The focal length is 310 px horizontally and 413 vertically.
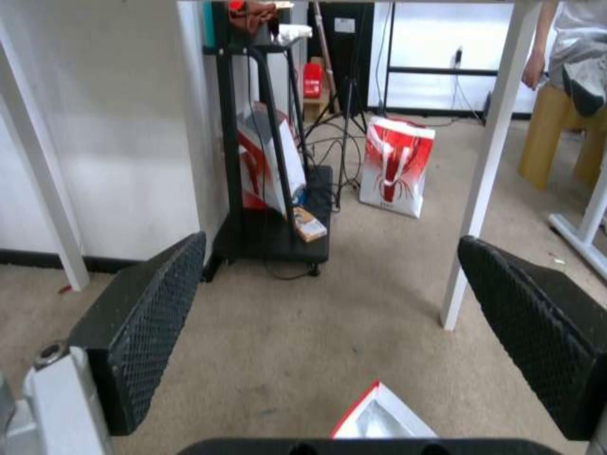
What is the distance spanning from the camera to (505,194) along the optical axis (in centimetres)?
161.5

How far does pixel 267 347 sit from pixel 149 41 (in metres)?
0.689

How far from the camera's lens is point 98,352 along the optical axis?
65 millimetres

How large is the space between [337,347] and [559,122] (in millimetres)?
1529

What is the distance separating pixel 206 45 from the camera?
0.945m

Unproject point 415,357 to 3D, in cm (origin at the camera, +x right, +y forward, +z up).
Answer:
(30.5, 85.1, -26.4)

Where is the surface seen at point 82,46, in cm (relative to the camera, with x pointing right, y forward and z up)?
(-58.9, 80.3, 36.8)

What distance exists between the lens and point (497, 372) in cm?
80.8

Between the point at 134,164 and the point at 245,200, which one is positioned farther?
the point at 245,200

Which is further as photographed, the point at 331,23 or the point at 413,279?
the point at 331,23

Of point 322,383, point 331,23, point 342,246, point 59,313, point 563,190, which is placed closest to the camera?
point 322,383

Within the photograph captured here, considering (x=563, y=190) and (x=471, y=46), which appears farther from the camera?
(x=471, y=46)

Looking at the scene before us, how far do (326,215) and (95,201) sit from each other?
80.2cm

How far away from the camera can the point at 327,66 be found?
2.547m

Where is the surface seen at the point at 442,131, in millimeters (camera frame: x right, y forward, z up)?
(1079, 2407, 587)

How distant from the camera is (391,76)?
267.6 centimetres

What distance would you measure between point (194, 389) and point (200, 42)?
74.2cm

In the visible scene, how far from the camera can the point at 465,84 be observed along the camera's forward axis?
2.641 m

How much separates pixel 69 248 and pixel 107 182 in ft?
0.686

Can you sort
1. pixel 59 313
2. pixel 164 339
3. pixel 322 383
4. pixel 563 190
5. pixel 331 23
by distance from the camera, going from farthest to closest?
1. pixel 331 23
2. pixel 563 190
3. pixel 59 313
4. pixel 322 383
5. pixel 164 339

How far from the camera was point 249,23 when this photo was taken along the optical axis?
35.09 inches

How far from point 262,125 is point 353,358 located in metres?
0.650

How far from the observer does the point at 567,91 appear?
4.438 ft
